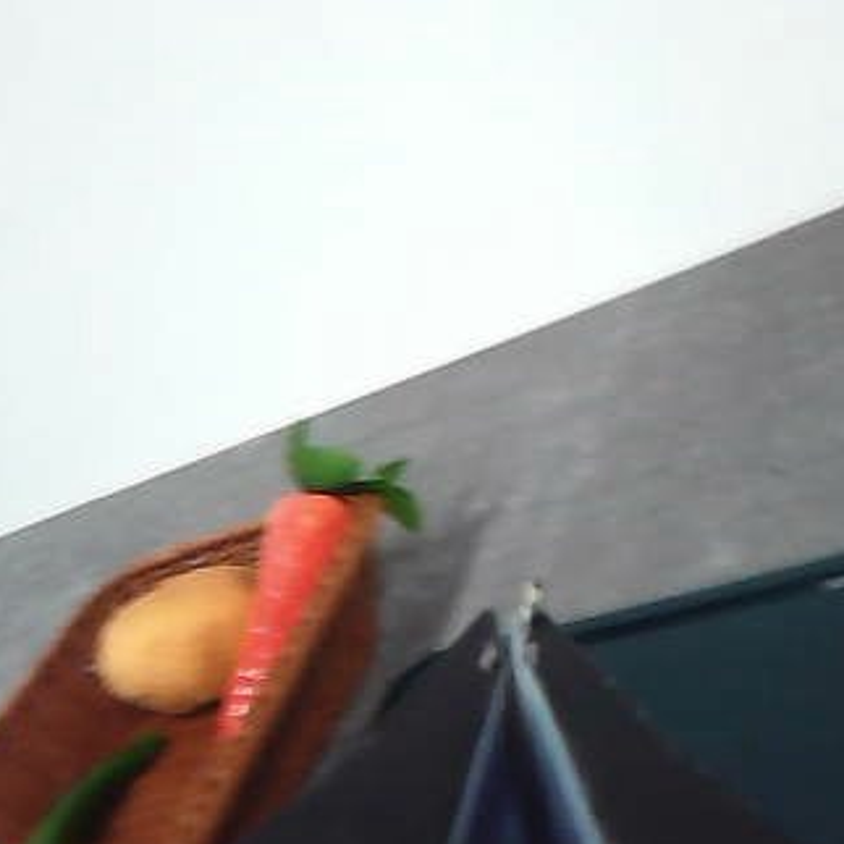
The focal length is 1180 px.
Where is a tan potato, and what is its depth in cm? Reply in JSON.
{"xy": [166, 646], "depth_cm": 54.6}
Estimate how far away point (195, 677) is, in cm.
54.8
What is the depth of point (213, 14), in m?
0.762
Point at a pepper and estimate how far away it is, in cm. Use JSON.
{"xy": [74, 821], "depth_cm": 49.0}
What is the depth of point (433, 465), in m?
0.721
